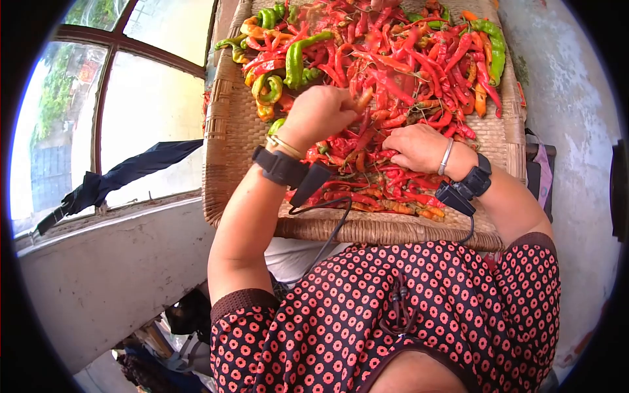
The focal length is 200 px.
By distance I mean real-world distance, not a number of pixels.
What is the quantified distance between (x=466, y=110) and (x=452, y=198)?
18.9 cm

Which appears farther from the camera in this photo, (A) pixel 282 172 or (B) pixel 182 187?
(B) pixel 182 187

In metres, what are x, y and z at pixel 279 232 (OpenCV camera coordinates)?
(-0.061, 0.063, 0.300)

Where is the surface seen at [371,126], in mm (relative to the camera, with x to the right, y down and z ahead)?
(89, -112, 326)

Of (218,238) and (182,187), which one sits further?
(182,187)

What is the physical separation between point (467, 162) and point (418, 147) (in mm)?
74

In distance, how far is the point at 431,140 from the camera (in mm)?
241

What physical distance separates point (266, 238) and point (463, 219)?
1.174ft

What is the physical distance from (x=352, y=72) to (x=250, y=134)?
23.1 centimetres

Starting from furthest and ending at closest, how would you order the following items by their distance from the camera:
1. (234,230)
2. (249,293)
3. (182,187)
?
(182,187)
(234,230)
(249,293)

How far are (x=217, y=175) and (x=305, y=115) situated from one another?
19.4 cm

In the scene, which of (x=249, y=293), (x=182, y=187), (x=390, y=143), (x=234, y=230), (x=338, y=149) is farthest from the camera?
(x=182, y=187)

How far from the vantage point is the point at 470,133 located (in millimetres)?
288

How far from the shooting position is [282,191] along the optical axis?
25.5 centimetres

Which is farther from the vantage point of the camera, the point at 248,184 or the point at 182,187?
the point at 182,187

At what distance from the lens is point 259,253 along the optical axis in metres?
0.252

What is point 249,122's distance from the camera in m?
0.371

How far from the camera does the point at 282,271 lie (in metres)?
0.392

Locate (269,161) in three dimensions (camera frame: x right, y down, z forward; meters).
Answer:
(-0.058, -0.035, 0.233)

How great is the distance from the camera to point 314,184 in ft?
0.887

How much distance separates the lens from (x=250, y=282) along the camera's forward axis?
213mm

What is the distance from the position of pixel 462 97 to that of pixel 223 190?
46.2 cm

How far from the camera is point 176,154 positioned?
597 mm
